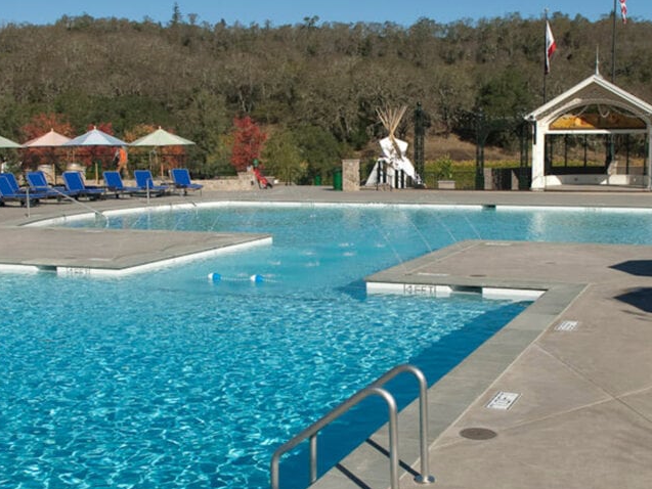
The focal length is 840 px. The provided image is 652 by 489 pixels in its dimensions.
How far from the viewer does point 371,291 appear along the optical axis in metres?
11.7

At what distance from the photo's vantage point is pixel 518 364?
694 cm

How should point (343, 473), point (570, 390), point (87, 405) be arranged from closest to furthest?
1. point (343, 473)
2. point (570, 390)
3. point (87, 405)

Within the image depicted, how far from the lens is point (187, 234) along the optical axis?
17.4 meters

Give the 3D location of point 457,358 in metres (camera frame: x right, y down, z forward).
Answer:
(1.34, 1.17, 8.51)

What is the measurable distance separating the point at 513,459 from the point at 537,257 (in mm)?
8902

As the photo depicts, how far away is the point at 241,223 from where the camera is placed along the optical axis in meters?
22.2

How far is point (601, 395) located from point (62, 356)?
555cm

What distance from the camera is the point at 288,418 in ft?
22.9

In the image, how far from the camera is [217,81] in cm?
6138

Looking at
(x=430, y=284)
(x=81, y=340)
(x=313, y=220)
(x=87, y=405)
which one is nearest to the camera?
(x=87, y=405)

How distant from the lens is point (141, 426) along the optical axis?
689cm

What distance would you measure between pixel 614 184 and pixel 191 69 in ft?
133

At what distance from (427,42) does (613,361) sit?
7441cm

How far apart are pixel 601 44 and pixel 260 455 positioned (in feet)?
232

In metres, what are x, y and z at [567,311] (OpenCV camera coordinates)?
(2.64, 0.73, 9.07)

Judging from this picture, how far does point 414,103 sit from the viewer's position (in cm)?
5279

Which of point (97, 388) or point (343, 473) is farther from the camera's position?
point (97, 388)

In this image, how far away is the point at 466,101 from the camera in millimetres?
55344

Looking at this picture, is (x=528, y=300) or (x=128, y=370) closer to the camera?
(x=128, y=370)

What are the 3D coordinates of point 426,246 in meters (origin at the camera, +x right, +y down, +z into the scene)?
(2.02, 0.03, 16.86)

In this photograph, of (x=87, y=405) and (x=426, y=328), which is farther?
(x=426, y=328)

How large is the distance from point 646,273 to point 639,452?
7249 mm
